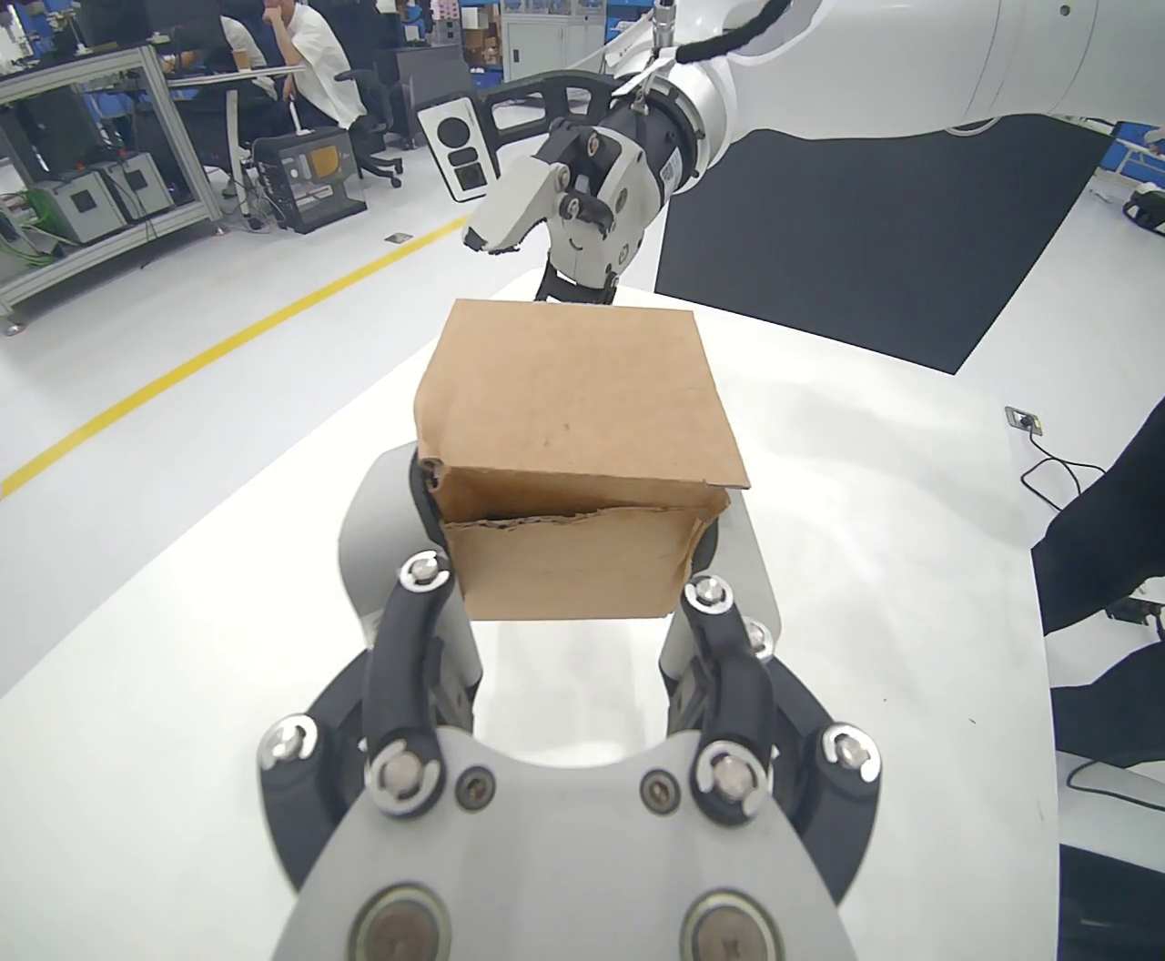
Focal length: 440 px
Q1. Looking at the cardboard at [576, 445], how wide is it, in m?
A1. about 0.073 meters

